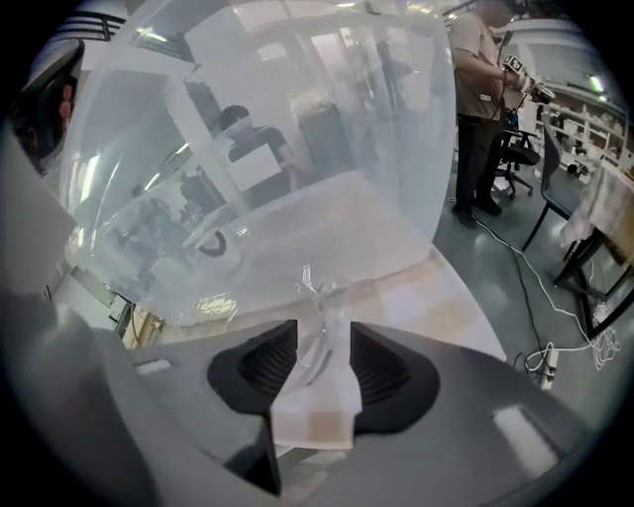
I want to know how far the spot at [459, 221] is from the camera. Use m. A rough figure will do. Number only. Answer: 1.04
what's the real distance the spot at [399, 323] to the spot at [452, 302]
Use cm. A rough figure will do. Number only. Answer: 7
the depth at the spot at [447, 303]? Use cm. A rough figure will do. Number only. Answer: 14
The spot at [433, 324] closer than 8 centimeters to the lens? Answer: no
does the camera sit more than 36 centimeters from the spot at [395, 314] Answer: no
